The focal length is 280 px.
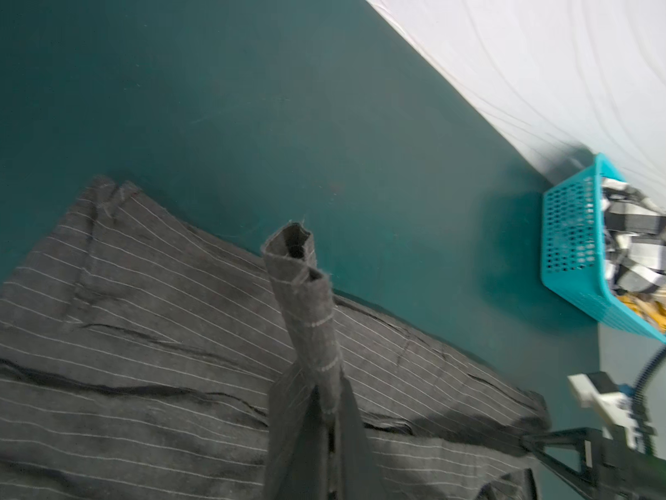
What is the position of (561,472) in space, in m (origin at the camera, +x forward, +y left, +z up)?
(0.351, -0.278, -0.253)

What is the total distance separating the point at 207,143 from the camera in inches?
10.59

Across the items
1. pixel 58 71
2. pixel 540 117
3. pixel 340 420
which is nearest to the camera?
pixel 340 420

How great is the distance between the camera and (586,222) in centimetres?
48.2

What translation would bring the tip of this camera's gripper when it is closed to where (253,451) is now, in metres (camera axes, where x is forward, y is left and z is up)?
(0.152, 0.068, -0.116)

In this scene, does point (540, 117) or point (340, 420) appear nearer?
point (340, 420)

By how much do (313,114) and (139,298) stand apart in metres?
0.255

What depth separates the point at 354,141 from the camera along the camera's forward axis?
0.359 meters

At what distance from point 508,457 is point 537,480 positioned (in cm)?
13.3

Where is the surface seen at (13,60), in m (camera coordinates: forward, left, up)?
(0.206, 0.245, 0.135)

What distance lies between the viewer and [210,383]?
239mm

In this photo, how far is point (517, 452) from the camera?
39.2cm

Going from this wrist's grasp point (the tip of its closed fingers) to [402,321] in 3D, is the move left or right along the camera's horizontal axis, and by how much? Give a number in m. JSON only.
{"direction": "right", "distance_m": 0.090}

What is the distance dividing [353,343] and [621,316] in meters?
0.500

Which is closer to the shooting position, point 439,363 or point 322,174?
point 322,174

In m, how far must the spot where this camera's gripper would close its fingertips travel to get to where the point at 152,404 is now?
0.193

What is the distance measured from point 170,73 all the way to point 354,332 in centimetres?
30.7

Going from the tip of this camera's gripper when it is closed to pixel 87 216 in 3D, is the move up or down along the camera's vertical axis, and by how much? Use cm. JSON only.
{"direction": "up", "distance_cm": 7.3}

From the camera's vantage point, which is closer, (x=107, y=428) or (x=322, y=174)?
(x=107, y=428)

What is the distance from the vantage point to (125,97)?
240 millimetres

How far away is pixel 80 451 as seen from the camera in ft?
0.628

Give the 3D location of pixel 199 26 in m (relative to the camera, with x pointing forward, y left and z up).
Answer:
(0.281, 0.138, 0.215)

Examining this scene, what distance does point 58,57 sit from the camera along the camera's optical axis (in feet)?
0.721

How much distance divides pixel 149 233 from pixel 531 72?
580 millimetres

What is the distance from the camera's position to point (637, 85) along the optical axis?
424mm

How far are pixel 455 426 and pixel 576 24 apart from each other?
21.05 inches

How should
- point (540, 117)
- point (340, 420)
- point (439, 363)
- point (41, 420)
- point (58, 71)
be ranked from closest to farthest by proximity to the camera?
1. point (340, 420)
2. point (41, 420)
3. point (58, 71)
4. point (439, 363)
5. point (540, 117)
